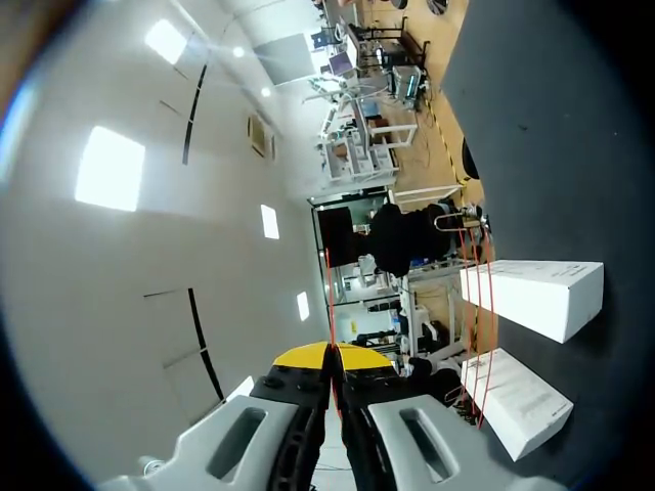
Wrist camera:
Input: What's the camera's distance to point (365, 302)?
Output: 552 centimetres.
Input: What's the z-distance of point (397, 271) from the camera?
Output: 155 centimetres.
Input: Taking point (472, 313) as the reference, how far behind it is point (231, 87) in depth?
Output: 66 centimetres.
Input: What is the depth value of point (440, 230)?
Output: 127 centimetres.
